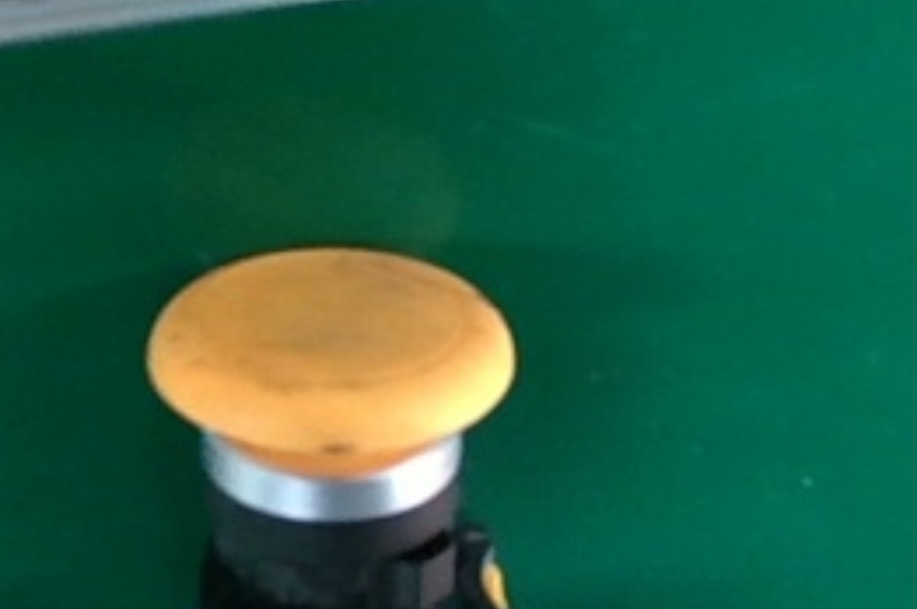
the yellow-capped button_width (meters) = 0.039
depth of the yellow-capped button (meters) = 0.141
